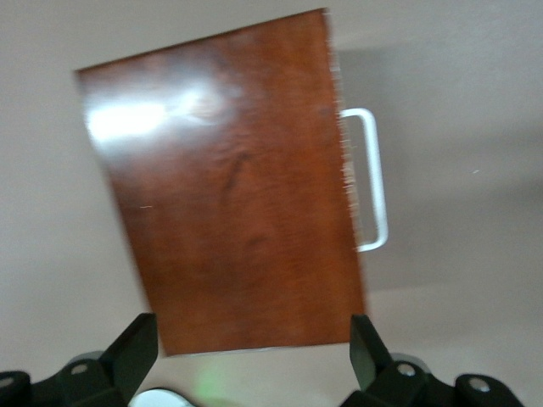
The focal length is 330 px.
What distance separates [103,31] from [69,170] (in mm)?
246

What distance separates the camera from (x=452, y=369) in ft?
1.969

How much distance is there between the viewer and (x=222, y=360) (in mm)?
661

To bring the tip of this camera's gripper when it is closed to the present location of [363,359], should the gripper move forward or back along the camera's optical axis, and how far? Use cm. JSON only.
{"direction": "back", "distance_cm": 3.6}

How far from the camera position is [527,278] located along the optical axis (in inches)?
21.19

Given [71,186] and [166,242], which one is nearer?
[166,242]

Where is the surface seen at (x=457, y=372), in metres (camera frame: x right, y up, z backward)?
(0.338, -0.305, -0.600)

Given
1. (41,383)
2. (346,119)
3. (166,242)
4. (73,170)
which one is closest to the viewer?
(41,383)

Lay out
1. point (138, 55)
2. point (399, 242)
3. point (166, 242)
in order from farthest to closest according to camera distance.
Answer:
point (399, 242)
point (166, 242)
point (138, 55)

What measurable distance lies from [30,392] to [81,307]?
67.5 centimetres

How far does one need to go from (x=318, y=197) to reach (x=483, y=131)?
33.0 cm

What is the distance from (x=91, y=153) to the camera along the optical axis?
0.582 metres

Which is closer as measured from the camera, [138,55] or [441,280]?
[138,55]

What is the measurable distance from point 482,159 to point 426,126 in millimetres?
101

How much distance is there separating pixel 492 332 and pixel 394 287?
0.624ft

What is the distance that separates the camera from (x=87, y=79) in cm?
33.3

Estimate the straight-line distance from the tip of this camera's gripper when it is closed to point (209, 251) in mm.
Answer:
208

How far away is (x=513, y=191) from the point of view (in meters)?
0.506

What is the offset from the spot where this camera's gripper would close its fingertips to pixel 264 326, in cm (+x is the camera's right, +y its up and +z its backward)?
(-0.1, -7.6, -21.5)

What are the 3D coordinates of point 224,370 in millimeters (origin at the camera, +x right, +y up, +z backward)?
(-102, -335, -667)

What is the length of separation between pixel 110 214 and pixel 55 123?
184 mm

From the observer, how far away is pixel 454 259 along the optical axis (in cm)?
54.5

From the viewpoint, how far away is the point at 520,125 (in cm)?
48.1

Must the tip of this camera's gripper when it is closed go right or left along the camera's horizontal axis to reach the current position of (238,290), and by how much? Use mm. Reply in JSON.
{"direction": "left", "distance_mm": 30}

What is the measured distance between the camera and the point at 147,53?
320mm

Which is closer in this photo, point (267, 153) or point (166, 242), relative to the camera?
point (267, 153)

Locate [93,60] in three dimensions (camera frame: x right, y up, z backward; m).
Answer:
(-0.298, 0.242, -0.538)
